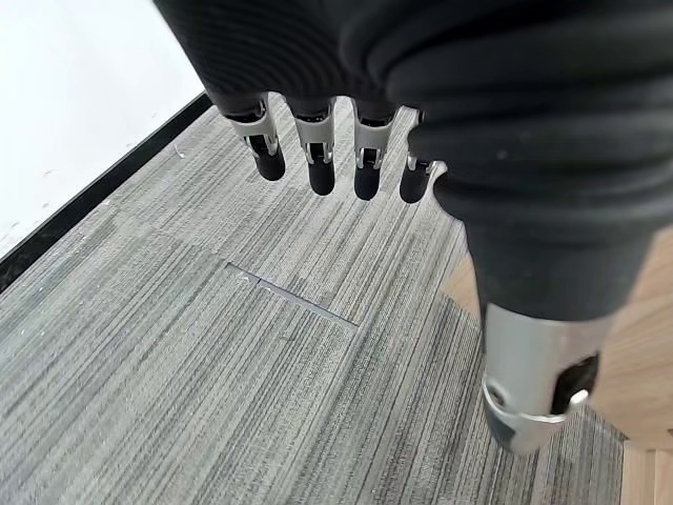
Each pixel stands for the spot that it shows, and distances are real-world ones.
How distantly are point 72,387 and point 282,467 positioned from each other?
0.381 metres

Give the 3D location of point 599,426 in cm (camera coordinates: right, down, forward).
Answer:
(46.5, 28.4, 60.2)

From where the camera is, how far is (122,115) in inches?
29.18

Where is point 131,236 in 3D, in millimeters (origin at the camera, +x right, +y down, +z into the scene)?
(-455, -74, 712)

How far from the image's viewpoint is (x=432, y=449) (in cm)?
56.4

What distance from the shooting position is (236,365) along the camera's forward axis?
603mm

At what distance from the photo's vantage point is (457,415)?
593mm

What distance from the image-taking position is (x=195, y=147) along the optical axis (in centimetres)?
85.4

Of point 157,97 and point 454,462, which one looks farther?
point 157,97

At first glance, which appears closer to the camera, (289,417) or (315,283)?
(289,417)

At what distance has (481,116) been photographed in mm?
53

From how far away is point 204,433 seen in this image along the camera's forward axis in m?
0.546

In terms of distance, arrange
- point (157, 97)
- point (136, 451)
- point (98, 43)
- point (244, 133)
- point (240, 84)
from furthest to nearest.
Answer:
1. point (157, 97)
2. point (98, 43)
3. point (136, 451)
4. point (244, 133)
5. point (240, 84)

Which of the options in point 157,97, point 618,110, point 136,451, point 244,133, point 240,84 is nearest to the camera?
point 618,110

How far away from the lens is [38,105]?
58.9 centimetres

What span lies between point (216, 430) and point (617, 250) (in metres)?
0.621

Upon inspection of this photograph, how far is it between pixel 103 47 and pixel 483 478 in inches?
41.56

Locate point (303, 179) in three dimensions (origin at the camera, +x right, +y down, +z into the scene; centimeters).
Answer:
(-10.3, -23.2, 83.7)

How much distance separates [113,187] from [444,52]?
919 mm

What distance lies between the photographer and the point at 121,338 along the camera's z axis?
607 millimetres

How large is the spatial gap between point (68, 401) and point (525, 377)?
0.716 metres

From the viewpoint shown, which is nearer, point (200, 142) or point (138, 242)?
point (138, 242)
